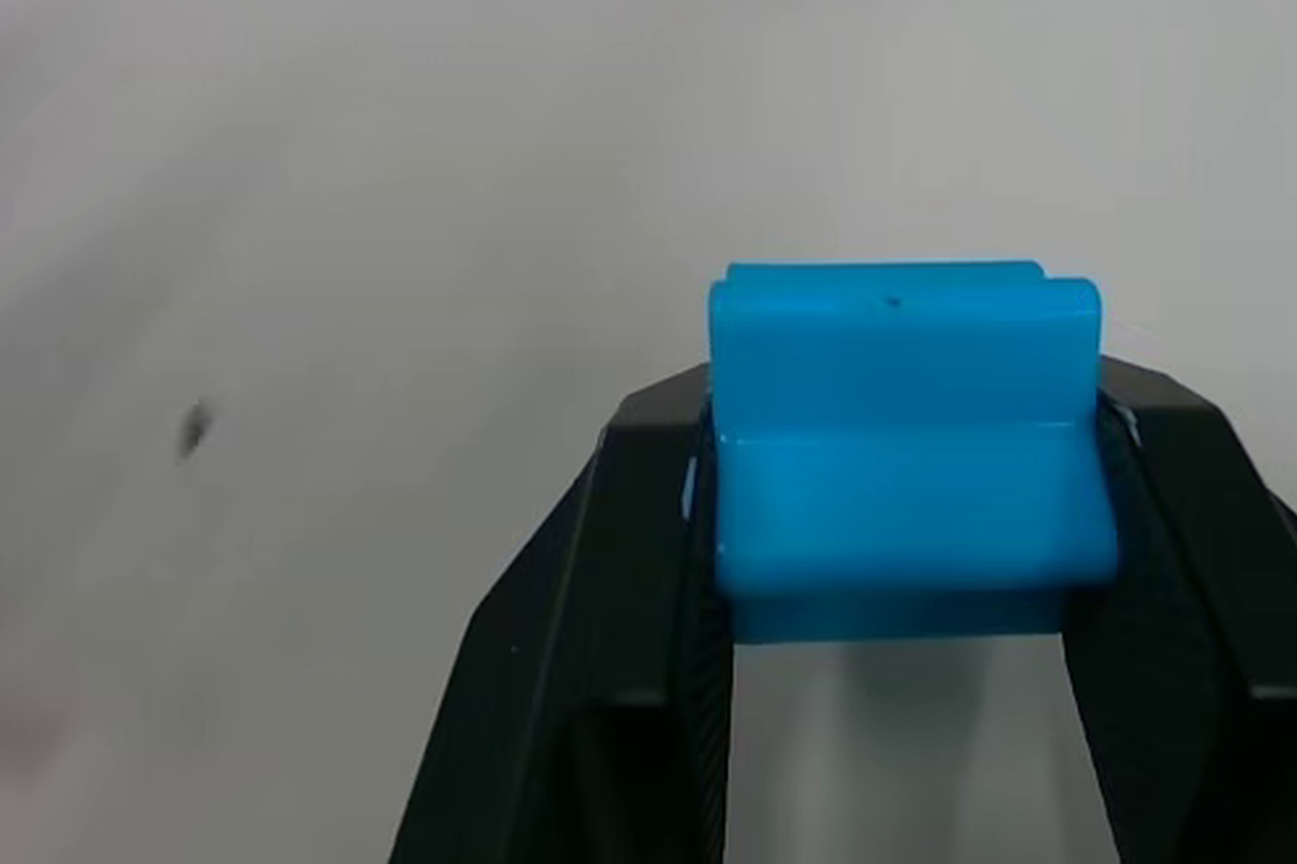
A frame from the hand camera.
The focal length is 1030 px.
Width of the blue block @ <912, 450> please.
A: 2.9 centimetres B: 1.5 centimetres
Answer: A
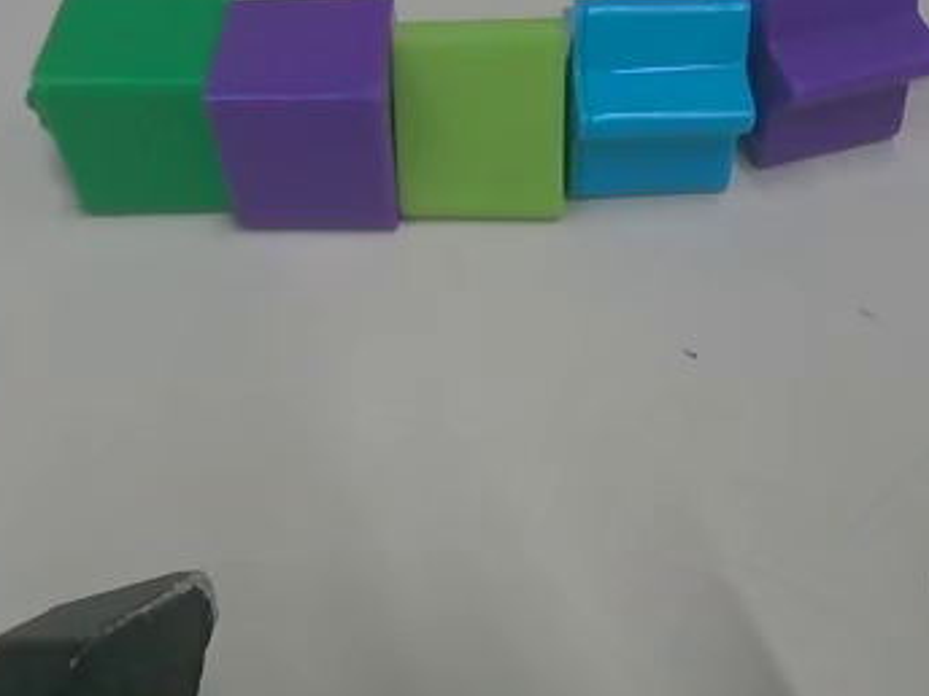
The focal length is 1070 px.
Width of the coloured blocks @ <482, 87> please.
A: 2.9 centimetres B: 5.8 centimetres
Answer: A
